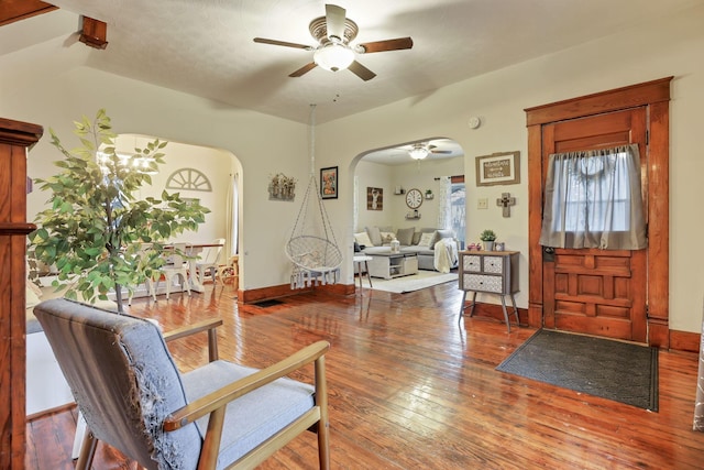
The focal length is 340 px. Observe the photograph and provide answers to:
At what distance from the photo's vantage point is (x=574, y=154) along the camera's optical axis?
132 inches

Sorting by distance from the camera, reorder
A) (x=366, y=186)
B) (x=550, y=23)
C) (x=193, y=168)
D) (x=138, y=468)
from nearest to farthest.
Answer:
(x=138, y=468), (x=550, y=23), (x=193, y=168), (x=366, y=186)

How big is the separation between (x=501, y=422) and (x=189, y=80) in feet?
14.5

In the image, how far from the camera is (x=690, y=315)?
2848mm

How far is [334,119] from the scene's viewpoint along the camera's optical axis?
5.52m

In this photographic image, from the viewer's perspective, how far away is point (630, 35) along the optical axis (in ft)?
10.00

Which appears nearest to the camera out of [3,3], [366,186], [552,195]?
[3,3]

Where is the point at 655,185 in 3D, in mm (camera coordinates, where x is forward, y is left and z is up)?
(2959, -2647, 432)

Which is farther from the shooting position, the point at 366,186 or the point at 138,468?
the point at 366,186

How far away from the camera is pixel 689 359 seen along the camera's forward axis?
2.73 meters

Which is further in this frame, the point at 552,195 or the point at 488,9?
the point at 552,195

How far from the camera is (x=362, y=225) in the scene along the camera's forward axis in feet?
29.7

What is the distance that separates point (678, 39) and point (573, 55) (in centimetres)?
75

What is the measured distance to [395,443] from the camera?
177 centimetres

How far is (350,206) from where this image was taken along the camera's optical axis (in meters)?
5.50

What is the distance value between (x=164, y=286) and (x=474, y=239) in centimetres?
520

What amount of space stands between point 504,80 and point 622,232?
6.46 feet

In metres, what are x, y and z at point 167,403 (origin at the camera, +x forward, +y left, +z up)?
(0.93, 0.50, -0.46)

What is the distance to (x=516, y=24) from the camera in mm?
2934

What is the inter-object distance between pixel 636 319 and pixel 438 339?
1.79 meters

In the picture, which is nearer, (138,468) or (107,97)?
(138,468)

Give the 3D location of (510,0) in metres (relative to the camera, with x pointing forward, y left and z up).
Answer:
(2.61, -1.22, 1.80)

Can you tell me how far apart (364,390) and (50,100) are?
3.99m
